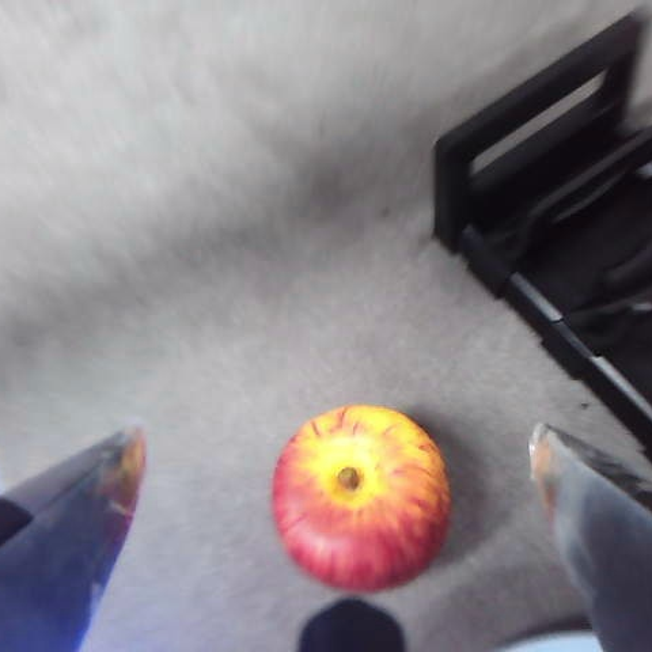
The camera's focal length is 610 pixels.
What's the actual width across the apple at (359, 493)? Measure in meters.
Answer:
About 0.066 meters
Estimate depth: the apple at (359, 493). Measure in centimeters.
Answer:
About 22.1 centimeters
